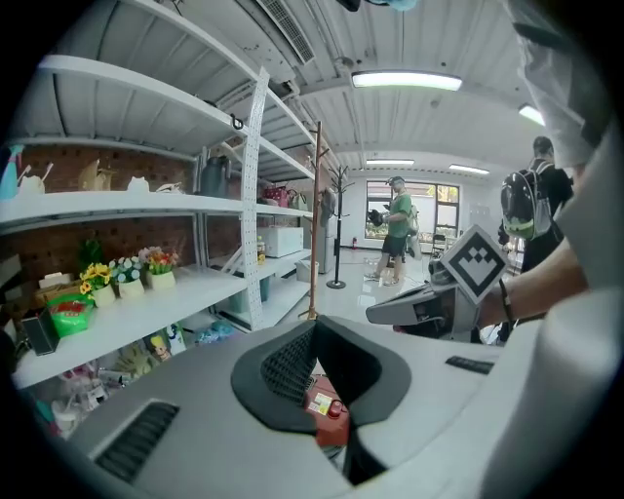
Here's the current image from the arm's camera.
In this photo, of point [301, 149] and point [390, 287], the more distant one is point [301, 149].
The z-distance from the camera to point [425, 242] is 471 cm.
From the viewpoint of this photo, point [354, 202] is 497 cm away.
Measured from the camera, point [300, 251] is 154 cm away.
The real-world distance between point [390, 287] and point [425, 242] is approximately 404 cm.
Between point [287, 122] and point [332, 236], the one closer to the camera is point [287, 122].
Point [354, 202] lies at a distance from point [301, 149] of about 298 cm.
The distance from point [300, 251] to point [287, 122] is 127 cm.
